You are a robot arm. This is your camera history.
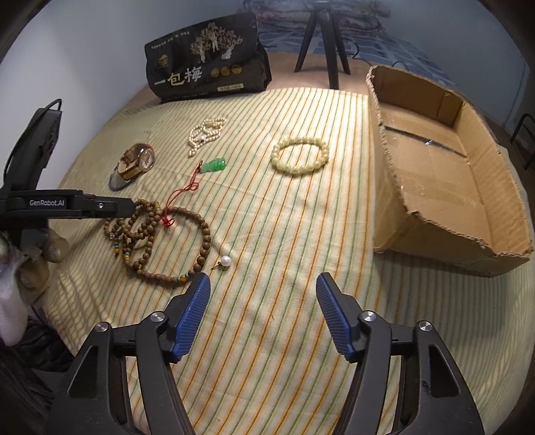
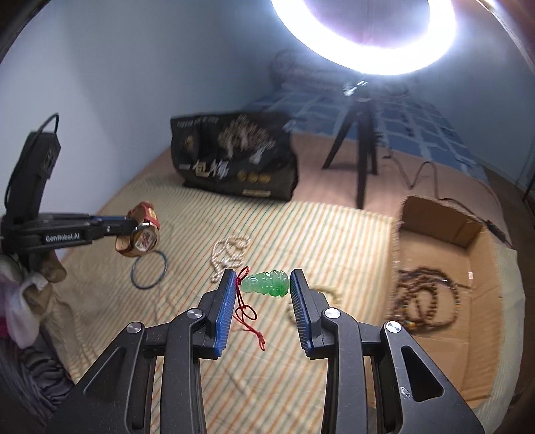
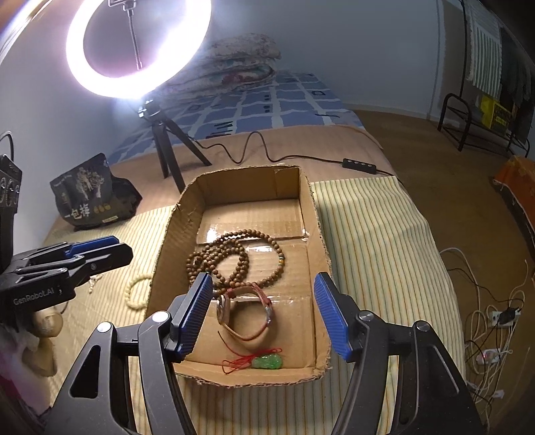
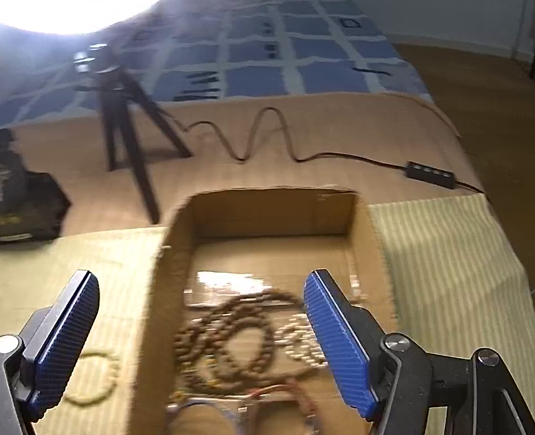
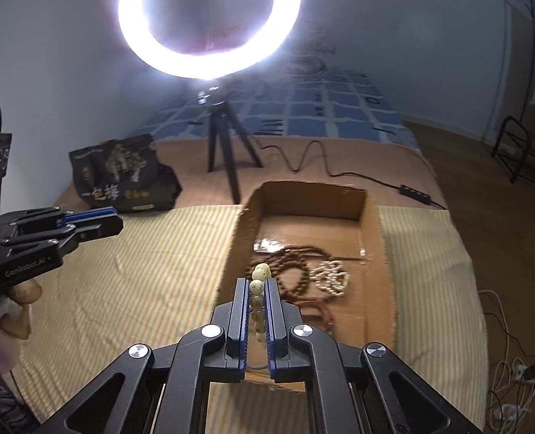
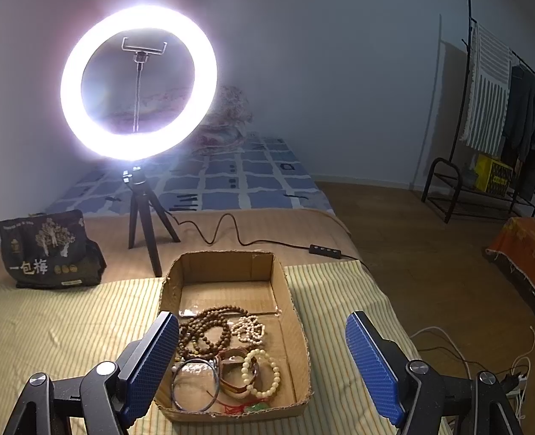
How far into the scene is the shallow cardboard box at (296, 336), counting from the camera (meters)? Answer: Looks like 0.30 metres.
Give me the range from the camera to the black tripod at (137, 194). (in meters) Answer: About 0.43 metres.
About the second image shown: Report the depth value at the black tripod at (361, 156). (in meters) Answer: 0.29 metres or so.
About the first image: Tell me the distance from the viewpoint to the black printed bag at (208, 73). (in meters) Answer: It's about 0.27 metres away.
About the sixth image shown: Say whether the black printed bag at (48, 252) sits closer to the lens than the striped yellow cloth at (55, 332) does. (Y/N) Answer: N.
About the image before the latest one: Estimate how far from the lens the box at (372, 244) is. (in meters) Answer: 0.29 metres, roughly.
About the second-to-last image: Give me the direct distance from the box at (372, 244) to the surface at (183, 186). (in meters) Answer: Looks like 0.37 metres.
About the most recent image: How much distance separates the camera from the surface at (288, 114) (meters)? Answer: That's 1.62 metres.
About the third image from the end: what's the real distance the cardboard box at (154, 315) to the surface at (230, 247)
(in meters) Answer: roughly 0.11 metres
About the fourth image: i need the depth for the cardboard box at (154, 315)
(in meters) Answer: Roughly 0.24 metres.
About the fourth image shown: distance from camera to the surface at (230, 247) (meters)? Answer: I'd estimate 0.33 metres.
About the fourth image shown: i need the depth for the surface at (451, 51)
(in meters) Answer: Maybe 1.43 metres.
